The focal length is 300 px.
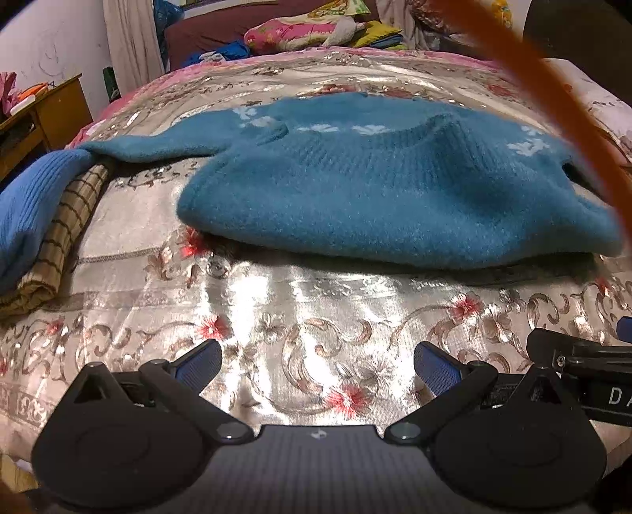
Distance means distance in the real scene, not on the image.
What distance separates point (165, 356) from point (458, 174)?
257 mm

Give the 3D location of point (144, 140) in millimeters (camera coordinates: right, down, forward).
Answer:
(-247, -192, 334)

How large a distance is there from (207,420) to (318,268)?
0.167 meters

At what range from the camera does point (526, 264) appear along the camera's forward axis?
20.9cm

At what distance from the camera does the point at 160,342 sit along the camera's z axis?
18.7 cm

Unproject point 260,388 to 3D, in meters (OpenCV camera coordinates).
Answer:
(-0.035, 0.070, 0.170)

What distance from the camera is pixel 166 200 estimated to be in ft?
0.907

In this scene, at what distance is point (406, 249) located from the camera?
0.646 feet

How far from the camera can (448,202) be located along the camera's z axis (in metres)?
0.216

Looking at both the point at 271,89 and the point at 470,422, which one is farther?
the point at 271,89

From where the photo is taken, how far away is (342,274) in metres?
0.217

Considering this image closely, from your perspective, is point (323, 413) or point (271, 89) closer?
point (323, 413)

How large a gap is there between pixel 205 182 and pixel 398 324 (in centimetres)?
18.2

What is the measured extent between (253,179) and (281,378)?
16.1 centimetres

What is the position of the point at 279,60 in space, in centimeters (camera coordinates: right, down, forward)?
(-14.0, -77.9, 85.8)

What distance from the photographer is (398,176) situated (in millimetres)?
245

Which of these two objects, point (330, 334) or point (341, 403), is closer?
point (341, 403)

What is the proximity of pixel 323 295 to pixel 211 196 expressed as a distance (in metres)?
0.116

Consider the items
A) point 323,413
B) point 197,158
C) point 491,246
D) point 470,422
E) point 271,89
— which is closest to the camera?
point 470,422

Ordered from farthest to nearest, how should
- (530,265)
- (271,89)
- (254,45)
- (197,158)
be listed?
(254,45) → (271,89) → (197,158) → (530,265)

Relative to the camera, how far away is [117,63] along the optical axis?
4.503 ft

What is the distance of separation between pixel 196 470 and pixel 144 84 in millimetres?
2484

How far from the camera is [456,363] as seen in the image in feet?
0.339
